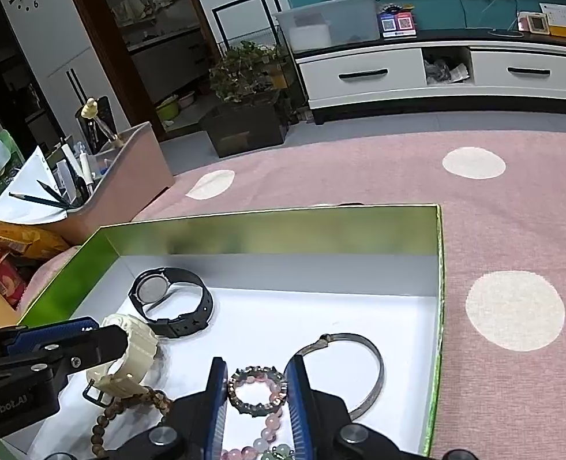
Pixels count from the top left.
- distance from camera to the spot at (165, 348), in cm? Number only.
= 24.8
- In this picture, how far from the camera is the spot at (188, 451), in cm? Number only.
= 7.1
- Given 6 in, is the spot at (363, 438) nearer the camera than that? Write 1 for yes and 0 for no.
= 1
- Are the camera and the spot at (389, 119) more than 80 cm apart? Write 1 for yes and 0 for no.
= 1
